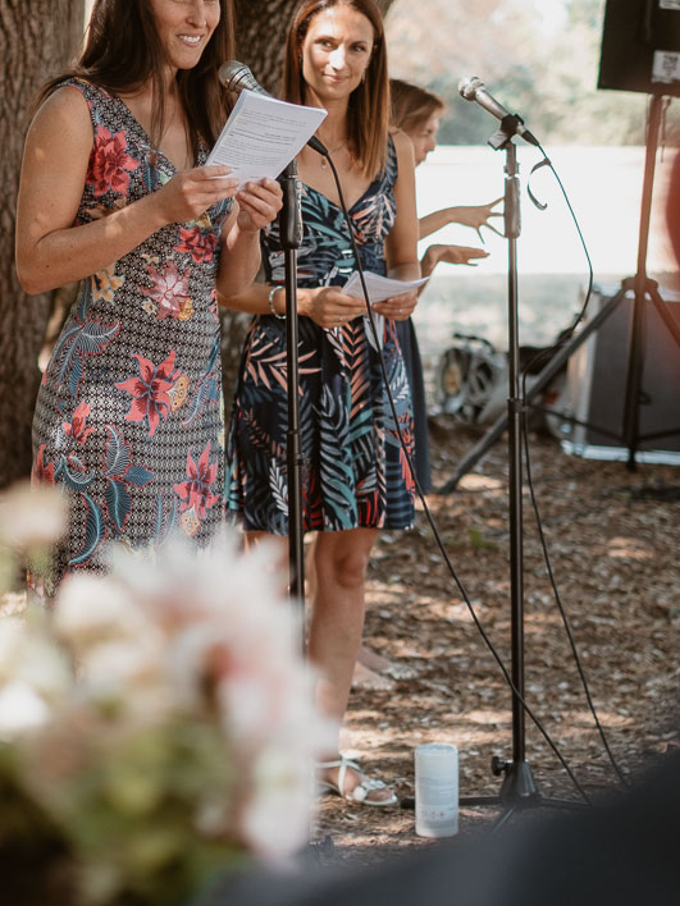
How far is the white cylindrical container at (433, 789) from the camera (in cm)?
432.8
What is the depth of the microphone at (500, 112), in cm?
407.8
